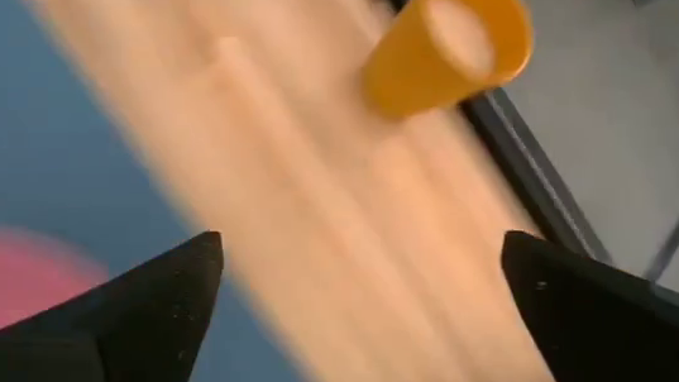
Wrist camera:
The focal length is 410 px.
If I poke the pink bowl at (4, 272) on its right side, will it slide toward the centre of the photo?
no
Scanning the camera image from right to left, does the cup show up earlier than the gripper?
yes
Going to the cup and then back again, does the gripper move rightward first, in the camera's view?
yes
